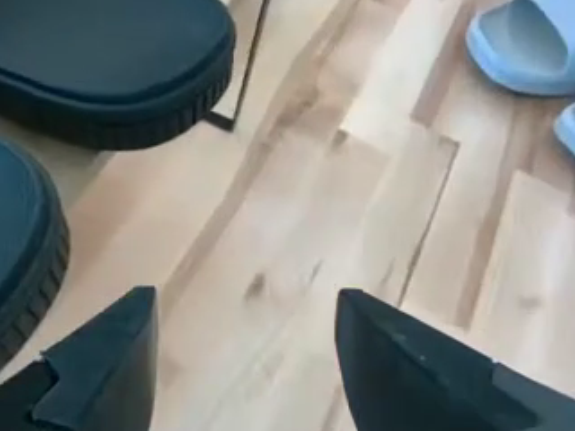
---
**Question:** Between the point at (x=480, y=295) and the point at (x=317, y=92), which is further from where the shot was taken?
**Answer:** point at (x=317, y=92)

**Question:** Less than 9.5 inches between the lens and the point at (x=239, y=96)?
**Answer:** No.

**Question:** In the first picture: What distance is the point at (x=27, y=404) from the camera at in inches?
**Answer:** 2.3

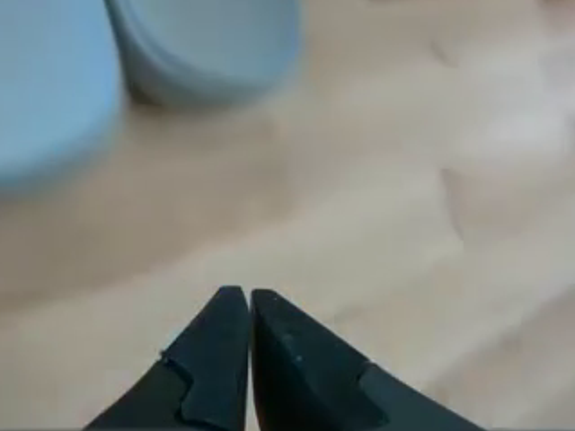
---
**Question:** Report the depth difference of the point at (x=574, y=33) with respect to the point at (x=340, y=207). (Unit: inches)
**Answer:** 5.2

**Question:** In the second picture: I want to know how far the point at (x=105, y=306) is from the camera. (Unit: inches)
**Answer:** 7.7

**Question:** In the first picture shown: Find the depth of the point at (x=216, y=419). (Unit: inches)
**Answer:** 12.1

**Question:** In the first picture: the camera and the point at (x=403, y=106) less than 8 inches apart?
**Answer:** No.

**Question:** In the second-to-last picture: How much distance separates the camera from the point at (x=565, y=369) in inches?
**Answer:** 14.8

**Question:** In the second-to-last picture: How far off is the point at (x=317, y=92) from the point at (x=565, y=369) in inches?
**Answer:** 9.7

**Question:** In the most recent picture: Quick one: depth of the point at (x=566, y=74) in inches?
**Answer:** 15.2

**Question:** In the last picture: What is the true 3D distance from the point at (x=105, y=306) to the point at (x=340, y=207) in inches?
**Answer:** 4.5

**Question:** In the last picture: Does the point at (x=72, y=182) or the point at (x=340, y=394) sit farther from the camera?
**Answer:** point at (x=72, y=182)

